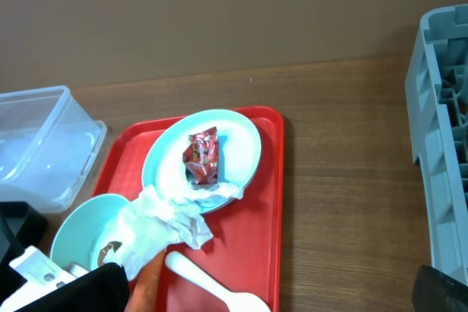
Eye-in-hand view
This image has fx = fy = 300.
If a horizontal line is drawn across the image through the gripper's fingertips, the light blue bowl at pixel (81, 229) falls above it.
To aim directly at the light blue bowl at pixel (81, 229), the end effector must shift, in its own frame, down.
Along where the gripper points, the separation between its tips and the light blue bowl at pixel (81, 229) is 268 millimetres.
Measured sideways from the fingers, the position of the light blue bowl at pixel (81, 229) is 257 millimetres to the left.
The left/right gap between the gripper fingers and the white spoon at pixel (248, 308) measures 21 millimetres to the left.
